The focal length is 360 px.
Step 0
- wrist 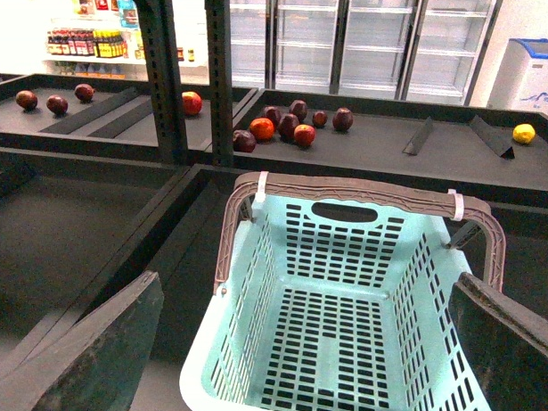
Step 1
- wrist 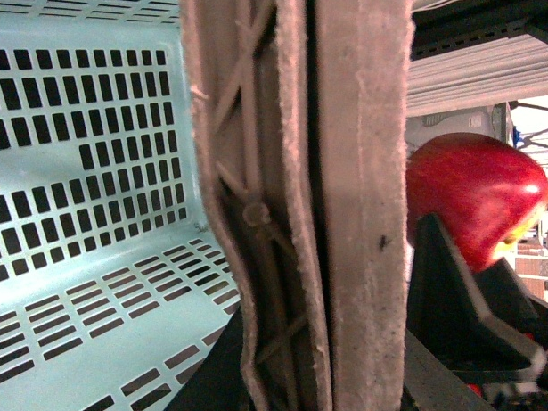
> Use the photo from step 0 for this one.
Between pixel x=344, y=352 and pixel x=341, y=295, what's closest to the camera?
pixel x=344, y=352
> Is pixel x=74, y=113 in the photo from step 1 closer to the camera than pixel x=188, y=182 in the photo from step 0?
yes
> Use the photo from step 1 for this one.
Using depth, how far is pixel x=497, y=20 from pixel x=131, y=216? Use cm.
around 71.5 cm
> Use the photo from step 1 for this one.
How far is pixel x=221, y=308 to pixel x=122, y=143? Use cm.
around 16.6 cm
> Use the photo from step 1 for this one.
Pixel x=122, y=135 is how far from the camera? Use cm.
around 30.7 cm
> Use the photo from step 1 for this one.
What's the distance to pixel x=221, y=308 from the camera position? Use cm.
around 27.8 cm
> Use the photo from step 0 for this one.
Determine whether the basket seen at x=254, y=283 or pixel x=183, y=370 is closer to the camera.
pixel x=183, y=370
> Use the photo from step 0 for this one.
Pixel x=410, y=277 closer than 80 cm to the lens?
yes
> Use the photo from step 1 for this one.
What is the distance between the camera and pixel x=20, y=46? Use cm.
around 24.5 cm
